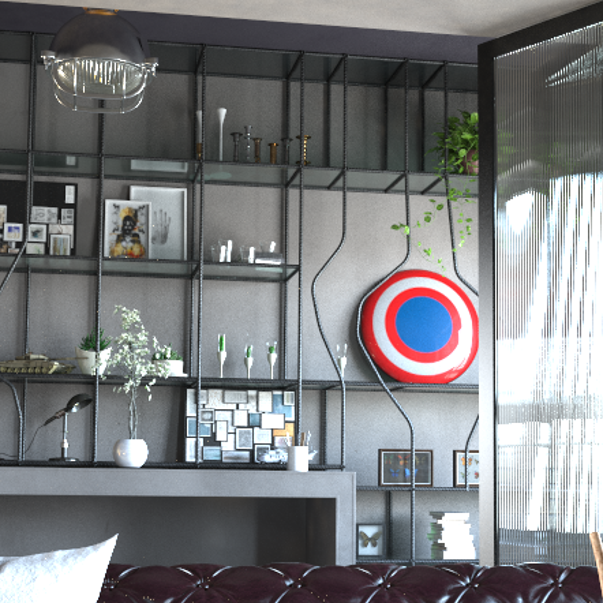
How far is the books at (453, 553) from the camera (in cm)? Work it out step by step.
Opposite edges: (431, 552), (476, 553)
Real size ≈ 25.9 cm
Size in the image = √((476 − 431)² + (553 − 552)²) = 45 px
Focal length ≈ 1210 px
Distance from the camera = focal length × real size / size in the image = 1210 × 25.9 / 45 = 696.4 cm
